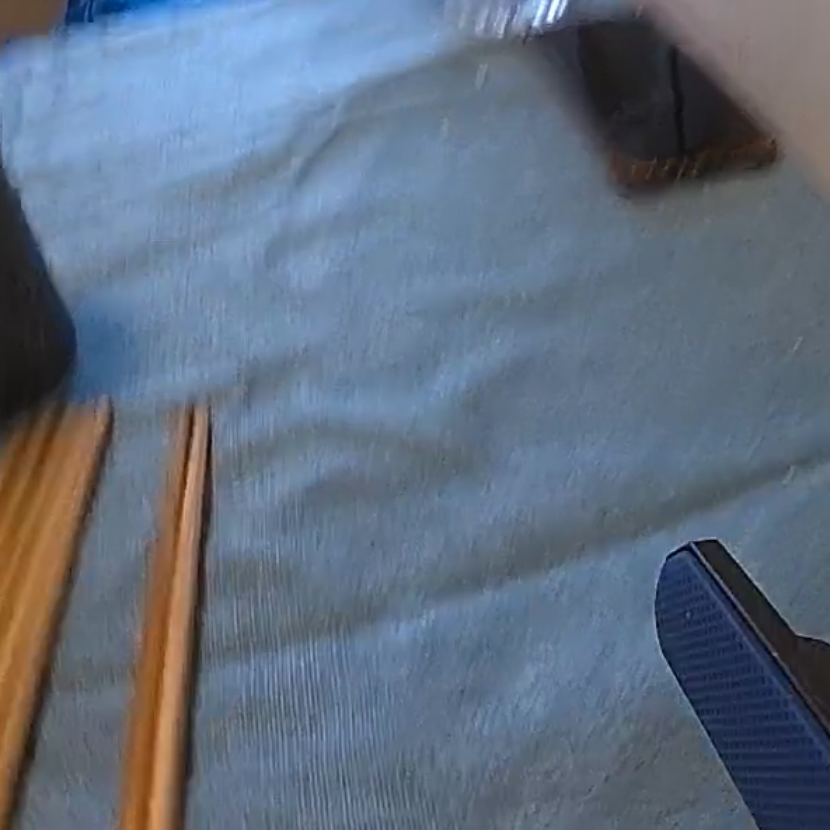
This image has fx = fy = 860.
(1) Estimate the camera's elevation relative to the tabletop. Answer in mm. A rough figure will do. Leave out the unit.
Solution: 208
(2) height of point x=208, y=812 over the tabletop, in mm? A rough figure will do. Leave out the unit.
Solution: 0
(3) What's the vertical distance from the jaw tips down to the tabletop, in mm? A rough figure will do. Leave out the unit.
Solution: 99
